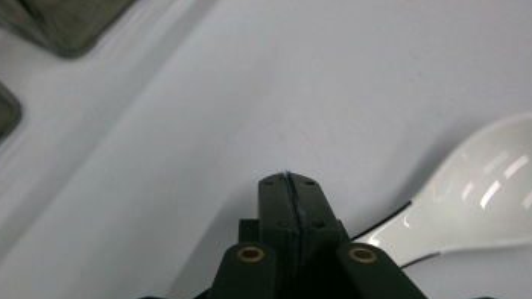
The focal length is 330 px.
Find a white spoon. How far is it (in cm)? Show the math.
Location: (497, 199)
Edge pixels: (460, 145), (478, 248)
Size in pixels = sqrt((478 - 460)^2 + (248 - 145)^2) = 105 px
Real size: about 4.1 cm
Depth = focal length * real size / size in pixels = 330 * 4.1 / 105 = 12.9 cm
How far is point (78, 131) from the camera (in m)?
0.13
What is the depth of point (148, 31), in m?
0.15
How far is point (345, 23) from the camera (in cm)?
15.5
